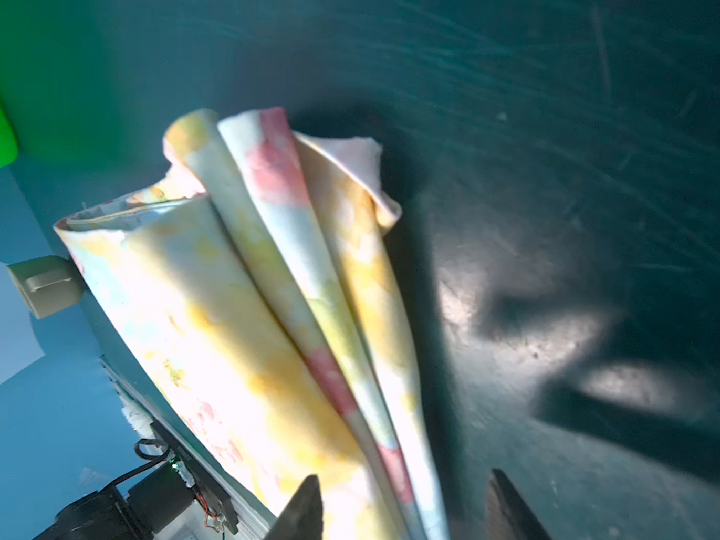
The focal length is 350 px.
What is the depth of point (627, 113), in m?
0.06
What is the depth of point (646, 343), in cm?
7.5
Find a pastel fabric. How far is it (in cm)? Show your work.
Position in the image: (265, 333)
Opposite edges: (169, 128), (445, 516)
Span in the image = √((445 - 169)² + (516 - 128)²) = 476 px
Physical span ≈ 13.4 cm
Depth = focal length · physical span / span in the image = 350 · 13.4 / 476 = 9.9 cm
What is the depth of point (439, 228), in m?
0.10
